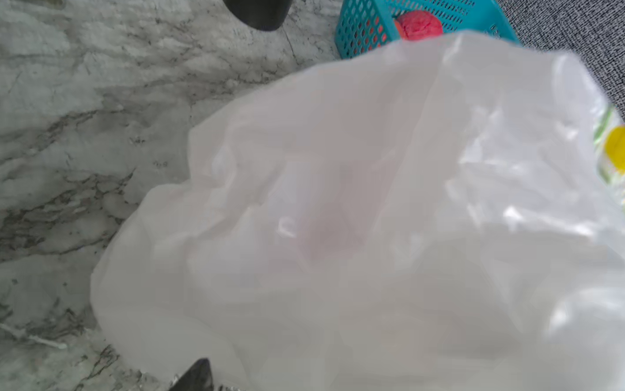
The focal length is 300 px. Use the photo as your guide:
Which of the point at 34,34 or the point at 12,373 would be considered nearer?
the point at 12,373

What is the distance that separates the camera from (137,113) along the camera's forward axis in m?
0.249

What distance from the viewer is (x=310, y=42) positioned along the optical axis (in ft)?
1.274

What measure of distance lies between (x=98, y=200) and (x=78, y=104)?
0.074 m

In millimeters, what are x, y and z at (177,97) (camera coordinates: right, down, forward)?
(-120, -81, 270)

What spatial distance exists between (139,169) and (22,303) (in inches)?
4.06

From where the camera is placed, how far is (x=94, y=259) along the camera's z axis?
7.86 inches

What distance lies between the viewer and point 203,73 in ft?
0.962

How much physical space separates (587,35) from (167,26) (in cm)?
63.7

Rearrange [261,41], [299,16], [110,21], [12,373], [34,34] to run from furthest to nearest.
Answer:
[299,16]
[261,41]
[110,21]
[34,34]
[12,373]

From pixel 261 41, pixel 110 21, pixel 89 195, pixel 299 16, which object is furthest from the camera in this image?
pixel 299 16

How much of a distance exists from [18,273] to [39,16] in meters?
0.187

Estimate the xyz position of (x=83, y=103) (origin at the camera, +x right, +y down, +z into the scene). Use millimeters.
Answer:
(-174, -65, 231)

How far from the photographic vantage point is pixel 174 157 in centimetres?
25.0

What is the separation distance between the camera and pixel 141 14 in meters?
0.283

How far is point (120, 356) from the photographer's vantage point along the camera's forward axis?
0.187 m

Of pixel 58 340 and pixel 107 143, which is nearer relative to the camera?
pixel 58 340

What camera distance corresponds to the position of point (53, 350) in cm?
17.5

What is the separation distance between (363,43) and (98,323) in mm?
353

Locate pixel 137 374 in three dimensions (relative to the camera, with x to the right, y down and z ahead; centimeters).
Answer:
(-11.1, 10.6, 18.8)

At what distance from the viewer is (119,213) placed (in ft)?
0.710

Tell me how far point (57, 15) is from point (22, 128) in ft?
0.330

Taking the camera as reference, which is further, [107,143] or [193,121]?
[193,121]
